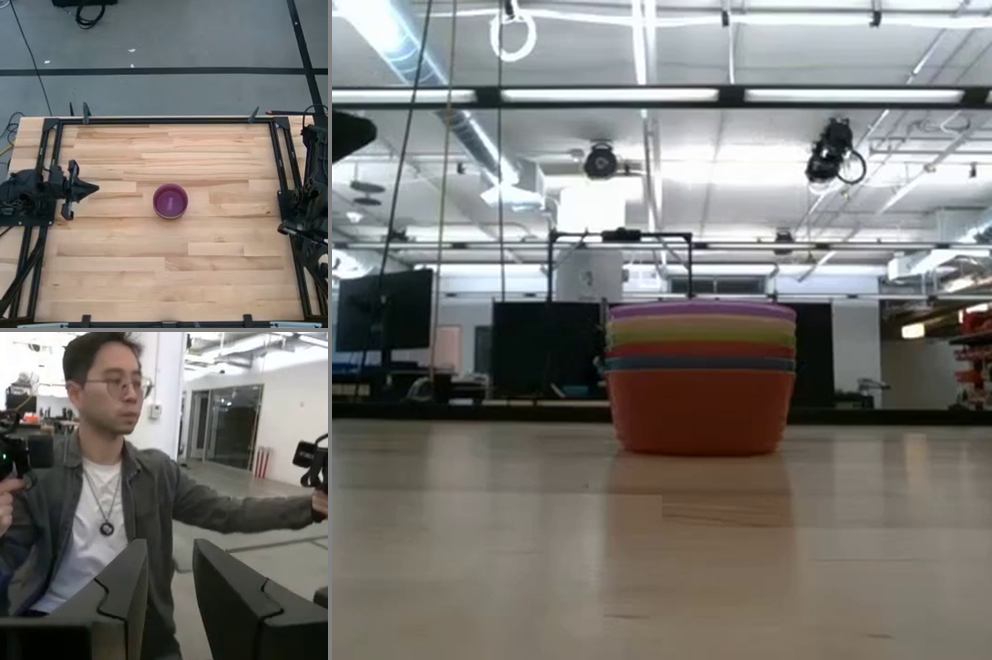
How far does pixel x=319, y=388 lie from the point of view of this shot (feet)? Reply in plain English.
The image puts pixel x=319, y=388 at a depth of 16.2 feet.
How far apart, point to point, are pixel x=258, y=558 and pixel x=322, y=407 (feet)? Reply in plain English.
Going straight from pixel x=258, y=558 to pixel x=322, y=407 covers 11.0 feet.
Which of pixel x=322, y=407 and pixel x=161, y=339 is the camera farther from? Reply in plain English.
Comparing pixel x=322, y=407 with pixel x=161, y=339, the object at greater depth is pixel x=322, y=407.
Between pixel x=291, y=404 and pixel x=258, y=558, what's closest to the camera? Reply in plain English.
For pixel x=291, y=404 versus pixel x=258, y=558, closer to the camera is pixel x=258, y=558.
